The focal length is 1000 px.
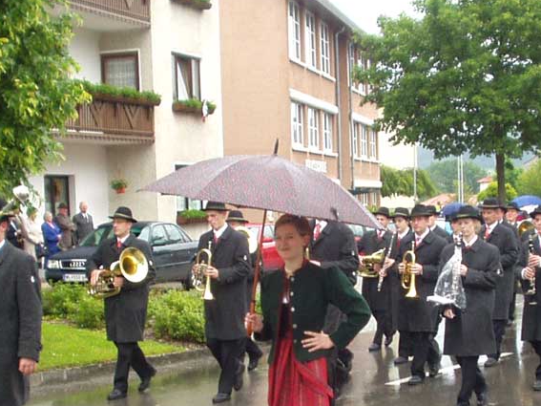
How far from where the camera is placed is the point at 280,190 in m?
5.32

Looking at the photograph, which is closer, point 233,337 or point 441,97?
point 233,337

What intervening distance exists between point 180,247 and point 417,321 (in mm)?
12696

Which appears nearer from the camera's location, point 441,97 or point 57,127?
point 57,127

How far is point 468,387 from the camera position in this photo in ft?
30.1

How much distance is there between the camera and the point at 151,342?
1400cm

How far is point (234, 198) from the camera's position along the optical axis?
5.20m

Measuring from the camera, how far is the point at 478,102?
2376 centimetres

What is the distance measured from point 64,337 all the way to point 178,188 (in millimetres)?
8688

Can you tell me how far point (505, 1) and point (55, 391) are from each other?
16146mm

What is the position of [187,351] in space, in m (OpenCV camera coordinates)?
(-1.13, 2.02, 13.55)

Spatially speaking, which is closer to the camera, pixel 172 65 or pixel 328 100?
pixel 172 65

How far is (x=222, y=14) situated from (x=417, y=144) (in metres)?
10.4

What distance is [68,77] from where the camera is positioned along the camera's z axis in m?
13.0

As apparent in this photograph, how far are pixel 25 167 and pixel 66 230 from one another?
41.9ft

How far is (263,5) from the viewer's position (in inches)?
1423

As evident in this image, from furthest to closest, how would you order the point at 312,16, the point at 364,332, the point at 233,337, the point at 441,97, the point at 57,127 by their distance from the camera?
the point at 312,16 > the point at 441,97 > the point at 364,332 > the point at 57,127 > the point at 233,337

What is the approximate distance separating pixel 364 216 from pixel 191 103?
2488 cm

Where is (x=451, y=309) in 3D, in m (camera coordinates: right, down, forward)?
(1.75, 1.02, 9.49)

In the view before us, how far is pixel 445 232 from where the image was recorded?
1327 centimetres

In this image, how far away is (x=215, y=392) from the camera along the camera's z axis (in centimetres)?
1093

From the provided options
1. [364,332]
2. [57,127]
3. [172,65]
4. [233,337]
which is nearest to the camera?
[233,337]

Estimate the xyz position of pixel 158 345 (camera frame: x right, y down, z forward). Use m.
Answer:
(-1.55, 1.97, 13.82)
